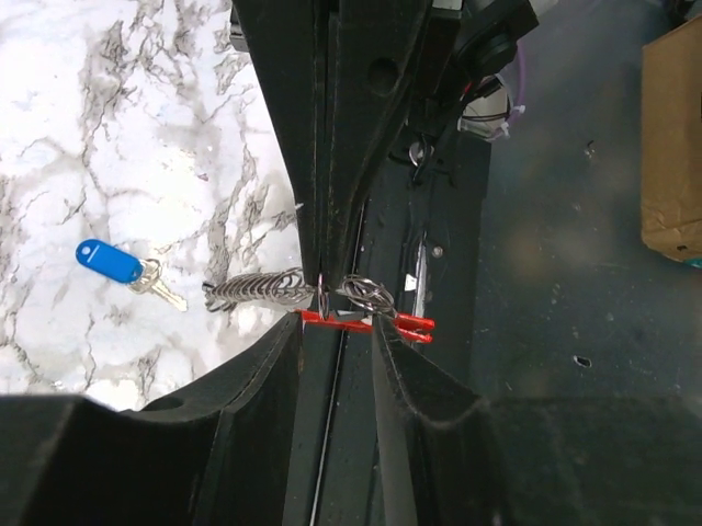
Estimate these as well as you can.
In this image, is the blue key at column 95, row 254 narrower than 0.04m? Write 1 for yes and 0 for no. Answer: 1
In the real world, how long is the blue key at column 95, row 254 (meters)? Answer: Roughly 0.050m.
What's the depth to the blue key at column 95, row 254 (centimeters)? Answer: 32.0cm or so.
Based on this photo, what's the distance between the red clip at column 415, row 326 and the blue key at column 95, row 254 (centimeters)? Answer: They're about 25.0cm apart.
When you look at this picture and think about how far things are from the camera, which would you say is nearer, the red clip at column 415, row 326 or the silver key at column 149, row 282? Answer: Looks like the red clip.
